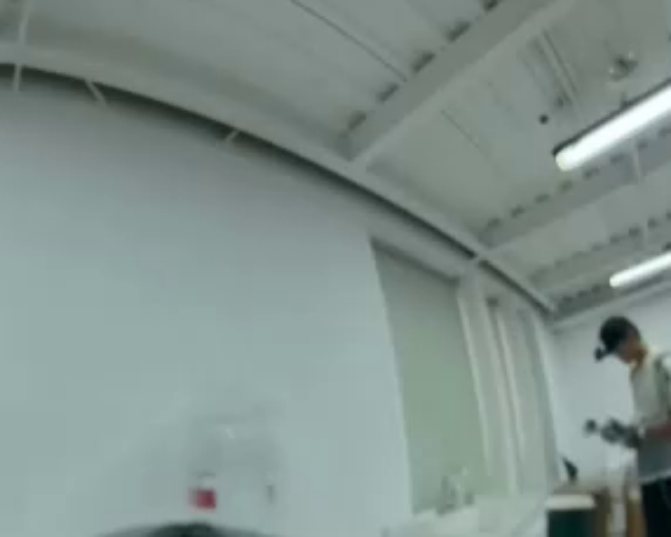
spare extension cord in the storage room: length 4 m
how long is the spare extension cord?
4 m
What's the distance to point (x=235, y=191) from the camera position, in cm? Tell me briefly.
Point (x=235, y=191) sits 169 centimeters from the camera.
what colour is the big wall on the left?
white, slightly bluish
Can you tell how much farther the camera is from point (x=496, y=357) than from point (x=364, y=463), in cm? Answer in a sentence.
Seen from the camera, point (x=496, y=357) lies further off than point (x=364, y=463) by about 190 centimeters.
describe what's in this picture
A tilted, blurry view of a white room with a beamed ceiling and tube lights, with someone in a dark cap standing at the right holding something.
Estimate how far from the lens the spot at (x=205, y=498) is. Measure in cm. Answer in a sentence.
The estimated depth of the spot at (x=205, y=498) from the camera is 75 centimeters.
